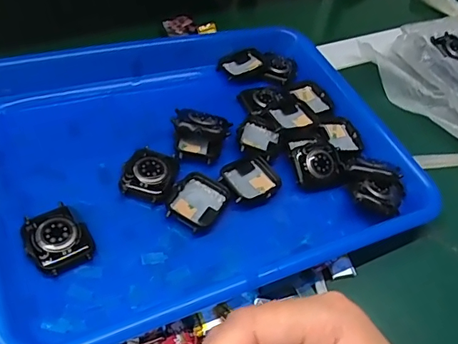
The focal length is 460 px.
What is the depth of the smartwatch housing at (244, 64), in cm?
44.6
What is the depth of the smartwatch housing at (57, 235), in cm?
29.4
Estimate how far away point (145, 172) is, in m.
0.333
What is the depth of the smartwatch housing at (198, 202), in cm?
33.1
